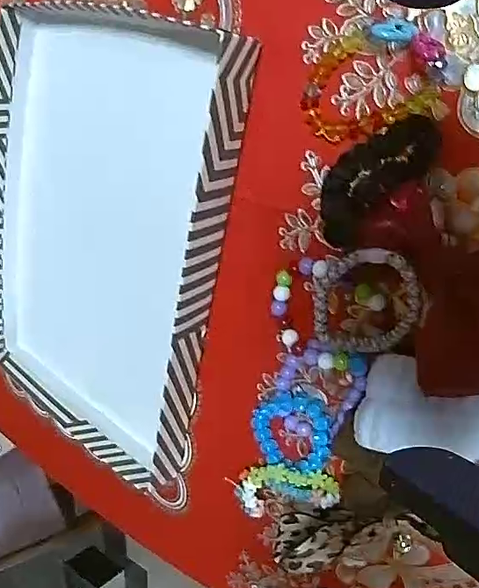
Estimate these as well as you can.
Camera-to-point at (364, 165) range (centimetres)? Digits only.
24.8
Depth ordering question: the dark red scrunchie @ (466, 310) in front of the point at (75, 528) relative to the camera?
yes
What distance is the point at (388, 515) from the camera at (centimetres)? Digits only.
29.0
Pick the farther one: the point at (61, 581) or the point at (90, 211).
point at (61, 581)
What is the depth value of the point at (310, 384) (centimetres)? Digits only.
31.9
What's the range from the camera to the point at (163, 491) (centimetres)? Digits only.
44.0
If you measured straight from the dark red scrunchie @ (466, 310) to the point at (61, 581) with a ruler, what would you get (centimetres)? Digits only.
249.4
